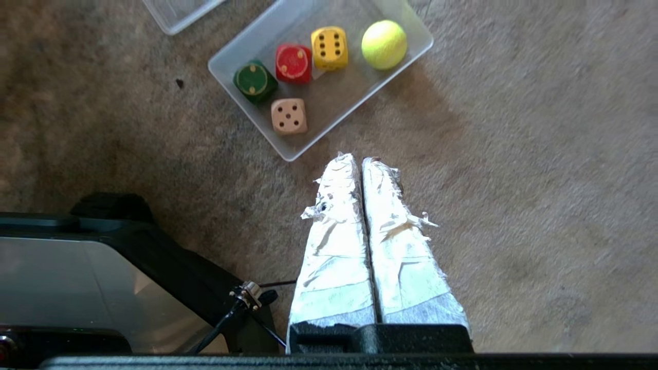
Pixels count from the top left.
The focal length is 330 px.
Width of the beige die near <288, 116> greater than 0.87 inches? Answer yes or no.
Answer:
yes
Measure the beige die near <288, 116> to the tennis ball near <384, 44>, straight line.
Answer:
The segment joining the beige die near <288, 116> and the tennis ball near <384, 44> has a length of 6.8 inches.
